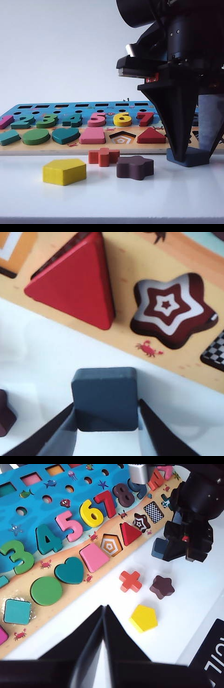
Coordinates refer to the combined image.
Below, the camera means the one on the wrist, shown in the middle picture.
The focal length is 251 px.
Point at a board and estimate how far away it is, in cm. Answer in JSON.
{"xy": [124, 315], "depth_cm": 10.2}
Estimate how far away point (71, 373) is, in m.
0.128
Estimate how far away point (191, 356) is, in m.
0.111
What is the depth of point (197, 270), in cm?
8.4
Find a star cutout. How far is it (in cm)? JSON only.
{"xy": [171, 307], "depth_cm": 10.0}
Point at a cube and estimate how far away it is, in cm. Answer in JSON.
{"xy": [105, 396], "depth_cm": 11.9}
